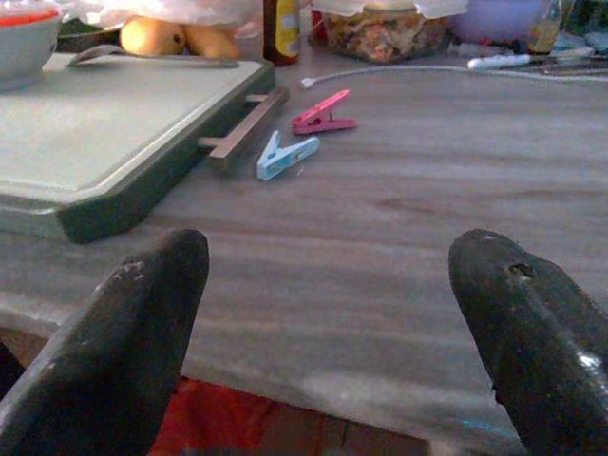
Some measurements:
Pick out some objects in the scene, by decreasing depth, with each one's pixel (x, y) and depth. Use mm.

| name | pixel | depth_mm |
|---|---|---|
| purple bowl | [495, 21] | 452 |
| small glass bottle | [542, 36] | 437 |
| green tray | [75, 36] | 427 |
| clear food container | [379, 31] | 420 |
| brown glass bottle | [281, 17] | 418 |
| yellow mango | [207, 42] | 412 |
| yellow mango | [145, 36] | 407 |
| metal spoon | [101, 50] | 386 |
| white cable | [306, 84] | 376 |
| white bowl | [25, 49] | 313 |
| pink clothespin | [318, 119] | 287 |
| light blue clothespin | [274, 160] | 235 |

